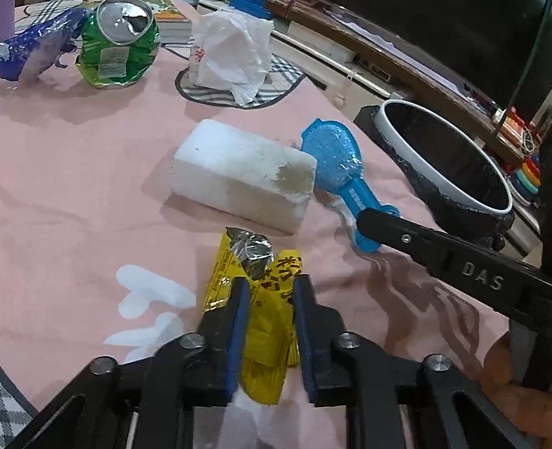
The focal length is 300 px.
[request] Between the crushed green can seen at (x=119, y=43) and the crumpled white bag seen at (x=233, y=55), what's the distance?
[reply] Roughly 102 mm in a straight line.
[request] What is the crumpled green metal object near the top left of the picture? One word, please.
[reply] Can
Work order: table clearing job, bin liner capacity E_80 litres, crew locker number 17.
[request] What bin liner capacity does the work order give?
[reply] The bin liner capacity is E_80 litres.
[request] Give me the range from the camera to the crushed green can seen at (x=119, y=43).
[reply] The depth is 176 mm.
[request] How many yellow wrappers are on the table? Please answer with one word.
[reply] One
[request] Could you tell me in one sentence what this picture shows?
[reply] A black gripper reaches over a pink tablecloth holding a yellow wrapper, a white block, a blue plastic item, a crushed green can and other litter, with a black bin beside the table.
